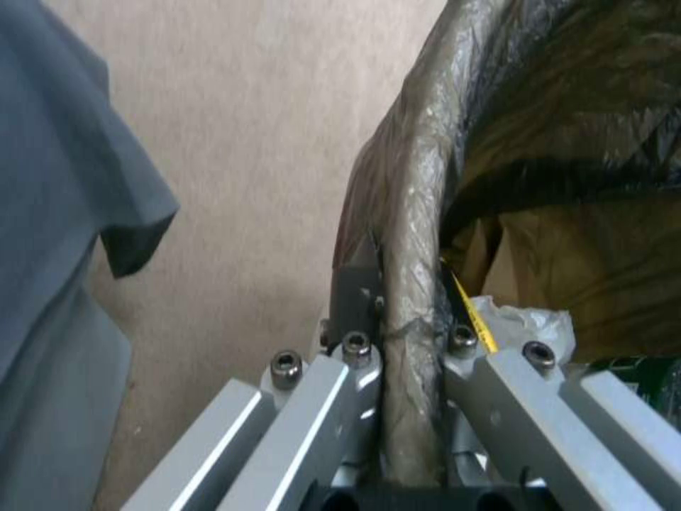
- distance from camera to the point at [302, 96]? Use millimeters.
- 509 millimeters
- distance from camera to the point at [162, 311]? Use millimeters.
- 388 millimeters
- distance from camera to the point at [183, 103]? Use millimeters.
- 461 millimeters
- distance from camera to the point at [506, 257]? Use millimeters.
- 263 millimeters
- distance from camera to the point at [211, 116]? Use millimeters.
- 463 millimeters
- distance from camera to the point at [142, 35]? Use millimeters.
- 490 millimeters
